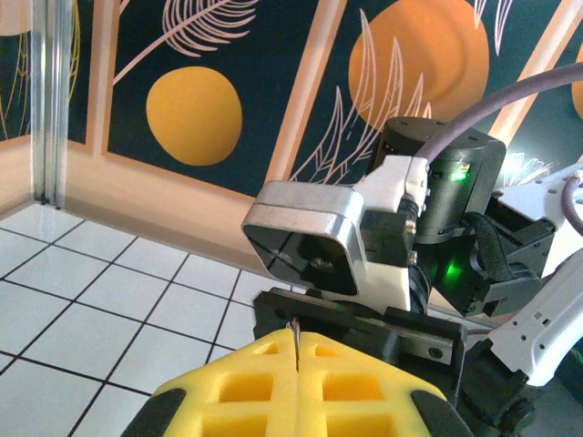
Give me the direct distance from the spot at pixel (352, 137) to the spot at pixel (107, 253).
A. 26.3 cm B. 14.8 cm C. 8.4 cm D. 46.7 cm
D. 46.7 cm
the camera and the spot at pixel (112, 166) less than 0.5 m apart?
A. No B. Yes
A. No
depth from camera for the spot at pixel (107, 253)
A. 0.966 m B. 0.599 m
B. 0.599 m
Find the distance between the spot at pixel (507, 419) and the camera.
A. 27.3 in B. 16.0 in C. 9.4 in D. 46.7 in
B. 16.0 in
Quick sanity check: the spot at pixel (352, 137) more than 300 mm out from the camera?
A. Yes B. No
A. Yes
